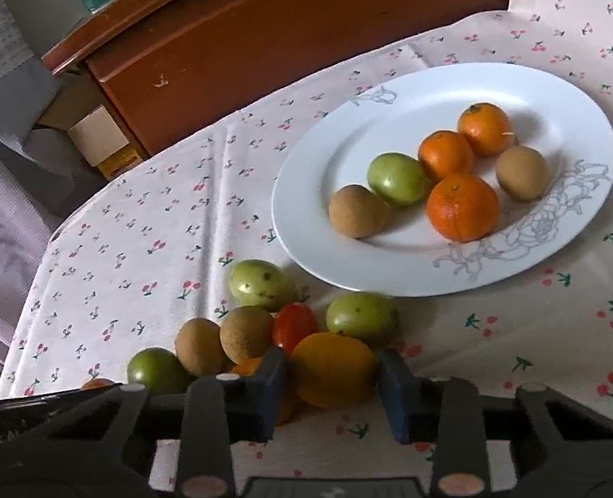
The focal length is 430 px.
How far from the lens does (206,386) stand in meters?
0.09

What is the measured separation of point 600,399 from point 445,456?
0.10 meters

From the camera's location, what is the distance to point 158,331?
0.838ft

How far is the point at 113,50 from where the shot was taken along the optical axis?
1.212 ft

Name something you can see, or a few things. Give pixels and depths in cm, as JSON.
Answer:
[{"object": "smooth yellow-orange oval fruit", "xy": [333, 370], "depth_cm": 13.4}]

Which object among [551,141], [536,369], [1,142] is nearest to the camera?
[536,369]

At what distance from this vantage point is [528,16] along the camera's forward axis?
330 mm

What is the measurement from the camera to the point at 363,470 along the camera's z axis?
0.15 m

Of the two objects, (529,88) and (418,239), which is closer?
(418,239)

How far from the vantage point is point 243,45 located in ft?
1.26

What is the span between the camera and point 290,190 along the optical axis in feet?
0.89

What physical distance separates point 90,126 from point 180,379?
1.605 ft

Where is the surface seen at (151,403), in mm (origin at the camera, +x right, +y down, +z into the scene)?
(-35, 34, 88)

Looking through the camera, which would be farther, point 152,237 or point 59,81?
point 59,81

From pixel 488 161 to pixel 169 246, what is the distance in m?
0.23

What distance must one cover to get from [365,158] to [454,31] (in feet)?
0.64

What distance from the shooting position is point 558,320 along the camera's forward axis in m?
0.15

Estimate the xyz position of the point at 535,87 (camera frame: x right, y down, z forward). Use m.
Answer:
(0.147, -0.107, 0.243)
